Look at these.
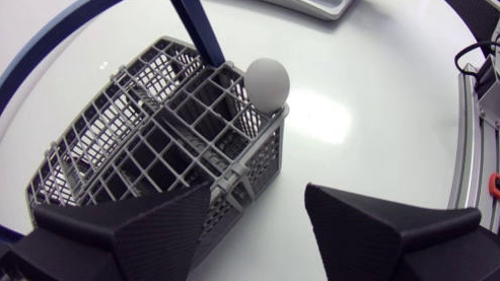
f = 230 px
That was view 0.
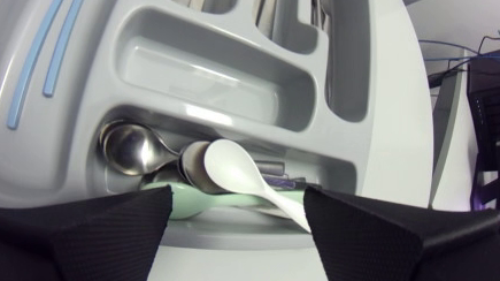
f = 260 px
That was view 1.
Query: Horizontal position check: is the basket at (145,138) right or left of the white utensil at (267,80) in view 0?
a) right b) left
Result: b
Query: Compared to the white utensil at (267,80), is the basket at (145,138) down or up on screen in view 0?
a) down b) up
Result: a
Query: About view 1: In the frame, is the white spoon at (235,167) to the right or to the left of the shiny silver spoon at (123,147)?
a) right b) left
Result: a
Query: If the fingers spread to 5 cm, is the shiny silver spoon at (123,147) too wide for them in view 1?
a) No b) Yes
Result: a
